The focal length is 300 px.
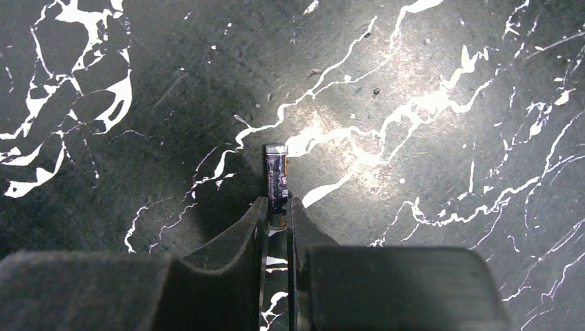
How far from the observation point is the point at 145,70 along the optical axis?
13.5cm

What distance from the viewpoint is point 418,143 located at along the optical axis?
15.8 cm

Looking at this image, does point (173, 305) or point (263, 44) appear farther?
point (263, 44)

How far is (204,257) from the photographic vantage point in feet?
0.252

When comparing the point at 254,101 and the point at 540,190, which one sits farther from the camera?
the point at 540,190

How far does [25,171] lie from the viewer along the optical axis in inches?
5.37

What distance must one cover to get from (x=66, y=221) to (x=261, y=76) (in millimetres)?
117

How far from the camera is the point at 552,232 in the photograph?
0.585 ft

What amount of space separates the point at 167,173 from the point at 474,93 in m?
0.163

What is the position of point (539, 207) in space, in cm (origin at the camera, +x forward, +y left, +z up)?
(17.4, -14.5, -2.3)

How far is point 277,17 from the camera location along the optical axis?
0.454 ft

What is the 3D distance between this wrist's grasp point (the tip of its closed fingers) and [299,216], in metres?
0.036

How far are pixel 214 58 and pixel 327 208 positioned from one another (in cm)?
9.3

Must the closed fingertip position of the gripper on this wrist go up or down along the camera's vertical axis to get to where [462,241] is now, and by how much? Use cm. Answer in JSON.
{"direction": "down", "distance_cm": 2.4}

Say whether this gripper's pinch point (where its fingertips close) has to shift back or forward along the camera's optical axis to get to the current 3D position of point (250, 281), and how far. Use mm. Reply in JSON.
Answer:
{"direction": "back", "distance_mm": 72}

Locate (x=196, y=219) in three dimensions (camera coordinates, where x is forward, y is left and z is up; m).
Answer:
(0.150, 0.049, -0.026)

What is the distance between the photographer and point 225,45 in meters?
0.138

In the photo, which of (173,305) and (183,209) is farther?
(183,209)

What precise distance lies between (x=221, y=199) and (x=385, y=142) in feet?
0.293

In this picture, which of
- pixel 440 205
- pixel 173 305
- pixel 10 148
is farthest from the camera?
pixel 440 205

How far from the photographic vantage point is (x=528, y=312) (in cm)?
18.6

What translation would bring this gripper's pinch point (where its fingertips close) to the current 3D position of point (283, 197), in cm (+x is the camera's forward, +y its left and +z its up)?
(-0.2, -0.3, 0.3)

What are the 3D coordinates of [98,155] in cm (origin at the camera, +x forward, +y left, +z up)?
(13.9, 9.1, 0.6)

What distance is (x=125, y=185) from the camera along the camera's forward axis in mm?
143

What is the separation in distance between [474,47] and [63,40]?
19.5 cm

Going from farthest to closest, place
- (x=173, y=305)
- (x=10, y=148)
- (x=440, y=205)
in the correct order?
(x=440, y=205), (x=10, y=148), (x=173, y=305)
